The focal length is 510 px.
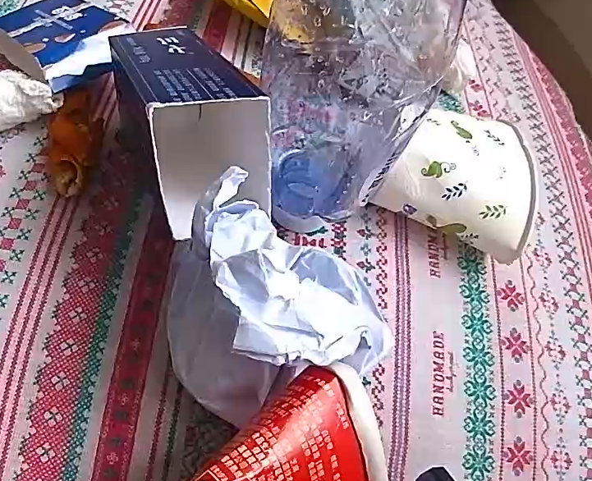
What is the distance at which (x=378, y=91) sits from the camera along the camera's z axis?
15.7cm

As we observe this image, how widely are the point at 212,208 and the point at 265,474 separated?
0.243 feet

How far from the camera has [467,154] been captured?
22.9cm

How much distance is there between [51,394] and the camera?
0.564 feet

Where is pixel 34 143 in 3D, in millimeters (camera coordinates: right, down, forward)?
(-129, -54, 230)

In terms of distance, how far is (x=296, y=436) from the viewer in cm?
13.2

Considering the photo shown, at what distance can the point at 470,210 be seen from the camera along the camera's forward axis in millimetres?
231

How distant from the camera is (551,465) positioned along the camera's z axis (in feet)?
0.701

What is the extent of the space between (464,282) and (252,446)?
0.545 ft

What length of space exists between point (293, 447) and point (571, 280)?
0.234 m

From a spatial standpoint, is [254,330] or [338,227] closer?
[254,330]

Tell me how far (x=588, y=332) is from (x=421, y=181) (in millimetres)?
146

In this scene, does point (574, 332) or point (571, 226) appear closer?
point (574, 332)

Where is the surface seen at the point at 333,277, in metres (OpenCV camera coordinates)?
(0.014, 0.014, 0.189)

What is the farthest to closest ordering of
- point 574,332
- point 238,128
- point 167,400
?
point 574,332, point 167,400, point 238,128

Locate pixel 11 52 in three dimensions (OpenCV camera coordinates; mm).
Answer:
(-150, -113, 238)

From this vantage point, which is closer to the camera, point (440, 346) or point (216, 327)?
point (216, 327)

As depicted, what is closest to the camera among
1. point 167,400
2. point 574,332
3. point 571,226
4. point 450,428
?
point 167,400

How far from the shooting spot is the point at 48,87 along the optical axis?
0.216 metres

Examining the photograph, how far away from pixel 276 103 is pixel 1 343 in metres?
0.142

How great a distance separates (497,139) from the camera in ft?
0.799

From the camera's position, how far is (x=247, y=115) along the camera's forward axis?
0.510ft

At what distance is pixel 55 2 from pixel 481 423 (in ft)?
1.100
